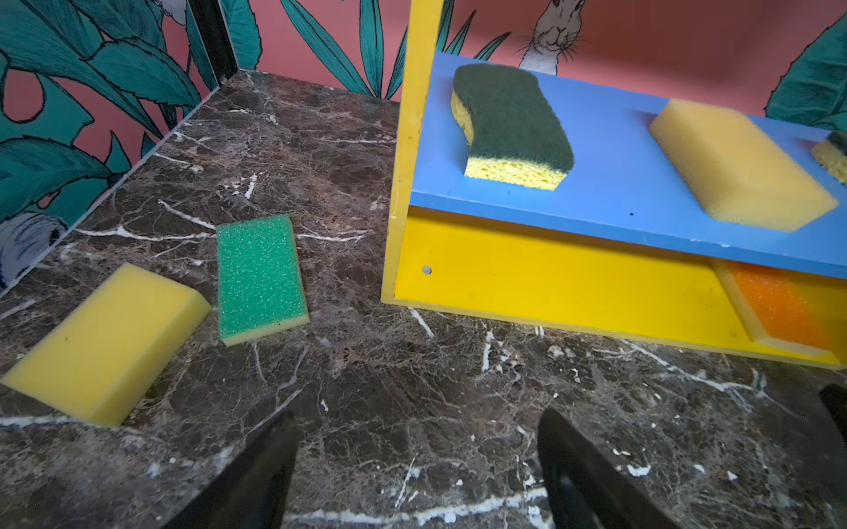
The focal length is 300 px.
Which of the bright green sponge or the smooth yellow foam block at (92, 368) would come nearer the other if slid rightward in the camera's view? The smooth yellow foam block
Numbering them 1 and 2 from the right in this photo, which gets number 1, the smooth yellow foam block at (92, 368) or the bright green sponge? The bright green sponge
